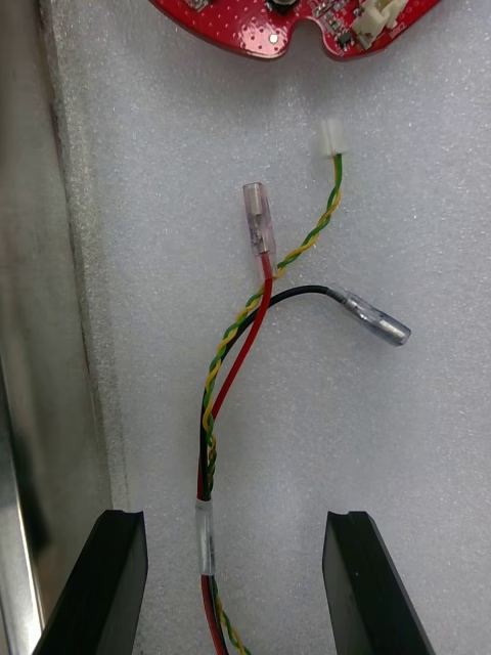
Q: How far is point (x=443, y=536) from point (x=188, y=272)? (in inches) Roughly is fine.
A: 4 in
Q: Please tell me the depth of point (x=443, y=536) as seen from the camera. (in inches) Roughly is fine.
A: 4 in
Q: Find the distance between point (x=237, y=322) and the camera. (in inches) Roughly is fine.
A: 4 in
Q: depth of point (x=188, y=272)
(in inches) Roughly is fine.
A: 4 in
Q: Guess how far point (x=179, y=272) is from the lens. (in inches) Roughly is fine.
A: 4 in
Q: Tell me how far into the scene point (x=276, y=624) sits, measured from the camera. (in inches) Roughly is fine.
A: 5 in
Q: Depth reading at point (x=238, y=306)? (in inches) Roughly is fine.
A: 4 in
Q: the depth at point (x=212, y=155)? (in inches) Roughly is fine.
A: 4 in
